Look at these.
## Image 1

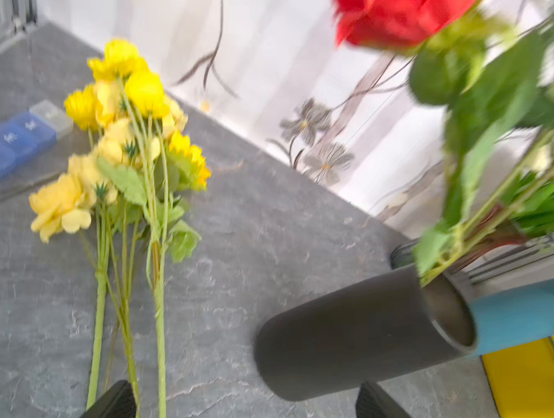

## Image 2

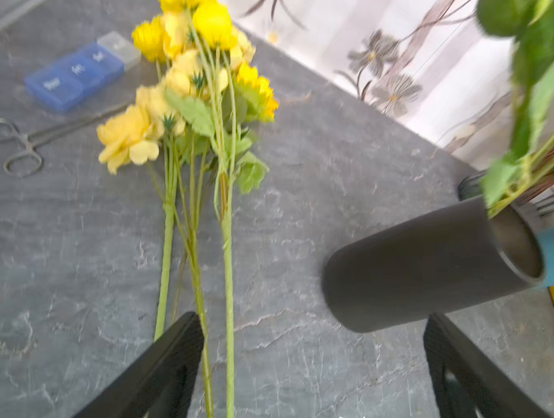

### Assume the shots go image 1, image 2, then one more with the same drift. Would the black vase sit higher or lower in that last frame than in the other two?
higher

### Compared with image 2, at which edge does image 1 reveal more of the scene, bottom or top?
top

